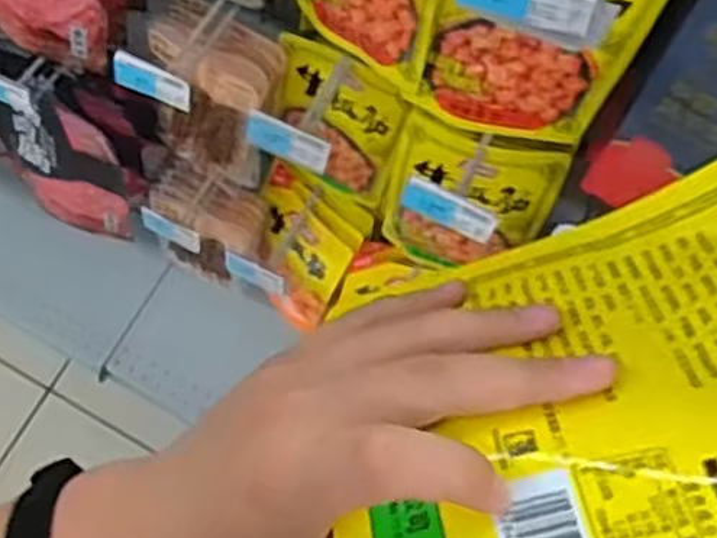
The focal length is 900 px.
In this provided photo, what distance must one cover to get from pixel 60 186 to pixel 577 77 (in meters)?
0.740

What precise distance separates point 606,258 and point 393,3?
0.507 metres

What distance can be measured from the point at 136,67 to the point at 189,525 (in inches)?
24.31

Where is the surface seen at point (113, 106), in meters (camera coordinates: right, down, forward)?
(-0.313, -0.207, 1.099)

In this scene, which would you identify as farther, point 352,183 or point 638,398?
point 352,183

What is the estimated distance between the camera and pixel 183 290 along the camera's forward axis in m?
1.465

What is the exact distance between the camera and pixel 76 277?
145.8cm

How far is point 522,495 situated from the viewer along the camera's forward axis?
0.268m

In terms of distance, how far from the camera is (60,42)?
0.978 m

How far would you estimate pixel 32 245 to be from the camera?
4.667 ft

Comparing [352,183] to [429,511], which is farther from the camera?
[352,183]

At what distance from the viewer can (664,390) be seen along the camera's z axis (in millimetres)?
284

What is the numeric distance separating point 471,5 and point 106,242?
0.966m

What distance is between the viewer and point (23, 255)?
1437mm

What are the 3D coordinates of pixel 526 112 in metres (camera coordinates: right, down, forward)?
(0.144, -0.142, 0.838)

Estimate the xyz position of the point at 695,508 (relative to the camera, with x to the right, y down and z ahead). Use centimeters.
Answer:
(8.3, 6.0, 25.3)

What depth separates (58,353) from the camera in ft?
4.968

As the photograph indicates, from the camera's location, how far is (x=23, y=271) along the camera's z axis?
146.5 centimetres

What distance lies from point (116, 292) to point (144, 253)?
0.309 ft

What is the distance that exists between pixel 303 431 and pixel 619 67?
59.1cm
